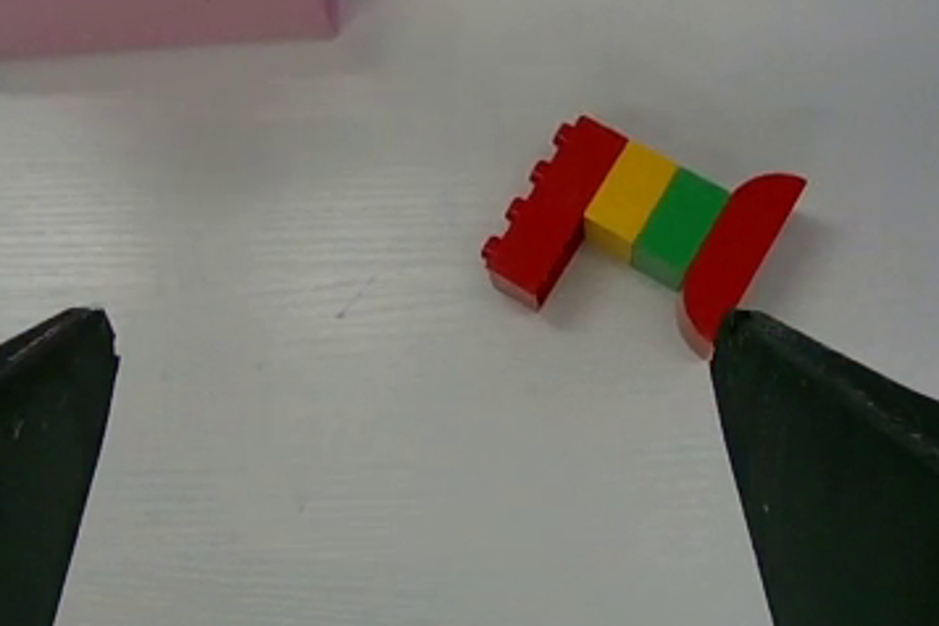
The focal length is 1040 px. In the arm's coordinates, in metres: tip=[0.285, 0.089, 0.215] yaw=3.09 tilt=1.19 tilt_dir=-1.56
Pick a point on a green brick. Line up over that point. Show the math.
Green brick: pixel (682, 219)
Spot straight below the gripper: (516, 454)
Offset right in the picture ≈ 0.058 m
Offset up in the picture ≈ 0.072 m
Picture right, in the arm's axes = (cos(yaw), sin(yaw)) = (cos(3.09), sin(3.09)) = (-0.999, 0.052)
Picture up, in the arm's axes = (-sin(yaw), cos(yaw)) = (-0.052, -0.999)
Move = offset right · picture right + offset up · picture up = 0.058 · (-0.999, 0.052) + 0.072 · (-0.052, -0.999) = (-0.062, -0.069) m
New position = tip + move = (0.285, 0.089) + (-0.062, -0.069) = (0.223, 0.020) m
Length of the move = √((-0.062)² + (-0.069)²) = 0.093 m
Lined up already (within 0.02 m)? 0.093 ≥ 0.02, so no
